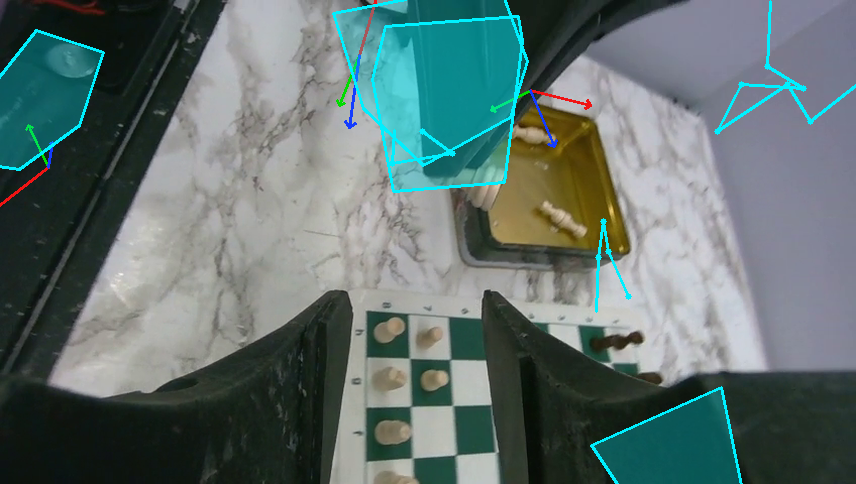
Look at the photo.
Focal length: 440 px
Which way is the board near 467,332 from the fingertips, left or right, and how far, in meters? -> 0.038m right.
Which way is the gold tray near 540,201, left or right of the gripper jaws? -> Right.
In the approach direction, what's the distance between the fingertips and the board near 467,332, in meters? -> 0.108m.
